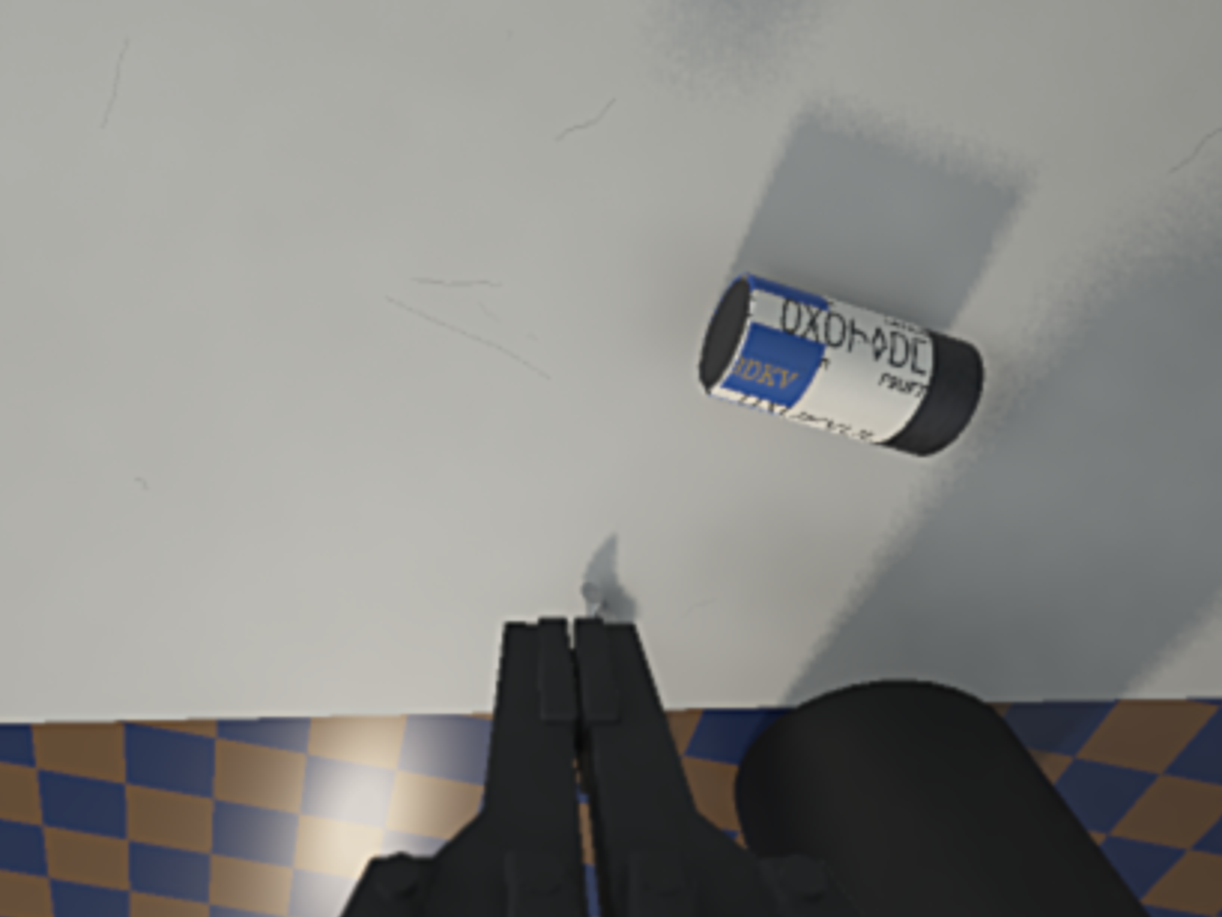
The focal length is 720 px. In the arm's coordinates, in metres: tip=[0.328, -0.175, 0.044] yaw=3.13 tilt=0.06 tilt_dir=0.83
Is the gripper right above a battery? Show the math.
Battery: pixel (841, 368)
Going straight down, the gripper lands at: (562, 476)
Gap right in the image ~ 0.053 m
Gap up in the image ~ 0.039 m
Image right, in the arm's axes = (cos(yaw), sin(yaw)) = (cos(3.13), sin(3.13)) = (-1.000, 0.012)
Image up, in the arm's axes = (-sin(yaw), cos(yaw)) = (-0.012, -1.000)
Move = gap right * image right + gap up * image up = 0.053 * (-1.000, 0.012) + 0.039 * (-0.012, -1.000) = (-0.053, -0.038) m
Goal = tip + move = (0.328, -0.175) + (-0.053, -0.038) = (0.275, -0.213) m
Distance to move = sqrt((-0.053)**2 + (-0.038)**2) = 0.065 m
Lined up (within 0.02 m)? 0.065 >= 0.02, so no
